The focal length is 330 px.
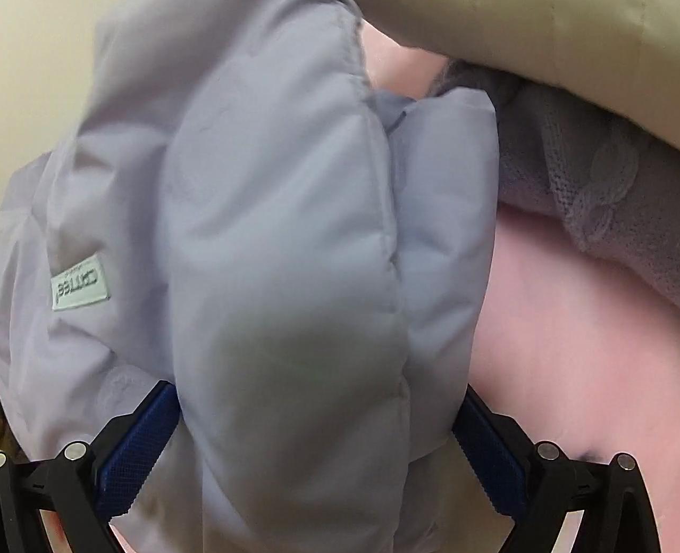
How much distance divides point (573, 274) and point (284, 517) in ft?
0.466

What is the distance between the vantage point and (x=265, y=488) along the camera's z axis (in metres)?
0.075

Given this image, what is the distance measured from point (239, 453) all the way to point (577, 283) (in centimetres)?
14.1

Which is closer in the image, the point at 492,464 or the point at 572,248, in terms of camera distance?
the point at 492,464

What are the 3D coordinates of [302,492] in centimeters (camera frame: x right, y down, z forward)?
(-0.9, 5.9, 7.5)

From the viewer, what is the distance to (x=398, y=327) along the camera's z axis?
7.5 cm

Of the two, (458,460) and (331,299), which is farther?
(458,460)

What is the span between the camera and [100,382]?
11.3 centimetres

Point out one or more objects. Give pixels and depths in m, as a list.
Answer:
- lilac puffer jacket (282, 287): 0.073 m

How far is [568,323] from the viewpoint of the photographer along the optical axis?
110mm

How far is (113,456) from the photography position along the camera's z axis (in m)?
0.057

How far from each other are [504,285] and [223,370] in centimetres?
11.5

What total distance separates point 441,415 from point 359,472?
3.4 cm

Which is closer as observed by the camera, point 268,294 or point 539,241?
point 268,294

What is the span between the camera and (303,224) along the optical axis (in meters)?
0.073

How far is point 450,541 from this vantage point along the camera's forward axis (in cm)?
9.9

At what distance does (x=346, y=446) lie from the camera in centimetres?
7.5

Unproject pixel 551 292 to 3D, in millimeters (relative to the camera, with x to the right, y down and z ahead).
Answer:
(90, 6, 118)
